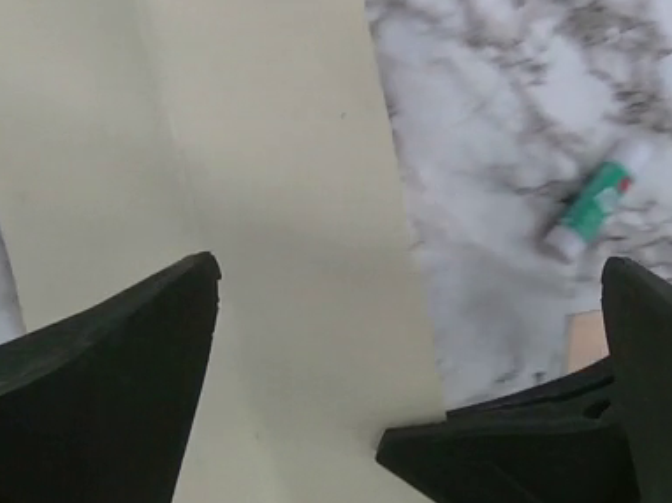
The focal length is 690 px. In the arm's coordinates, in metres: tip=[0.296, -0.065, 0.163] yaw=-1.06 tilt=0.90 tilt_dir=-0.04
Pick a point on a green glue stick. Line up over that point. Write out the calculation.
Green glue stick: at (577, 229)
Spot straight below the gripper: (212, 187)
Offset right in the picture ≈ 0.185 m
Offset up in the picture ≈ -0.035 m
Picture right, in the arm's axes = (cos(yaw), sin(yaw)) = (cos(-1.06), sin(-1.06)) = (0.489, -0.872)
Picture up, in the arm's axes = (-sin(yaw), cos(yaw)) = (0.872, 0.489)
Move = offset right · picture right + offset up · picture up = 0.185 · (0.489, -0.872) + (-0.035) · (0.872, 0.489) = (0.060, -0.178) m
Target = tip + move = (0.296, -0.065) + (0.060, -0.178) = (0.356, -0.243) m
Length of the move = √(0.060² + (-0.178)²) = 0.188 m
Lined up before moving (within 0.02 m)? 0.188 ≥ 0.02, so no
